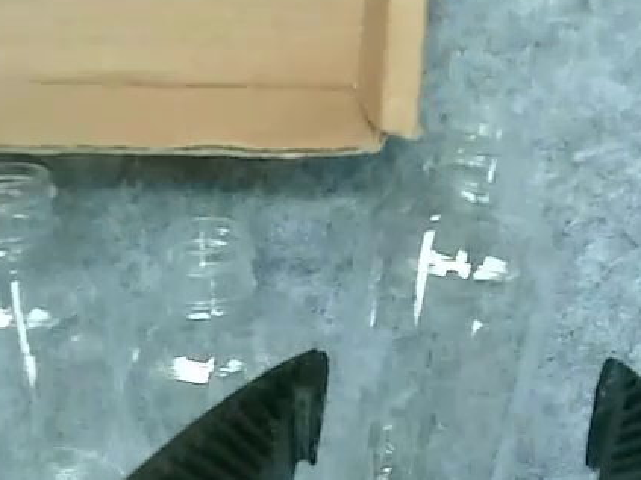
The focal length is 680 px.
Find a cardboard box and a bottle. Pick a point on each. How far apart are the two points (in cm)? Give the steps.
Cardboard box: at (238, 17), depth ≈ 14.0 cm
Bottle: at (414, 471), depth ≈ 18.5 cm
Offset in the image plane ≈ 11.4 cm
Depth offset = 18.5 − 14.0 = 4.5 cm
Straight-line distance = √(offset in the image plane² + depth offset²) = √(11.4² + 4.5²) = 12.3 cm
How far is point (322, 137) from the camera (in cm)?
11.2
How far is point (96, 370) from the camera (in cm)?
17.6
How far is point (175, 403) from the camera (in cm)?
17.9
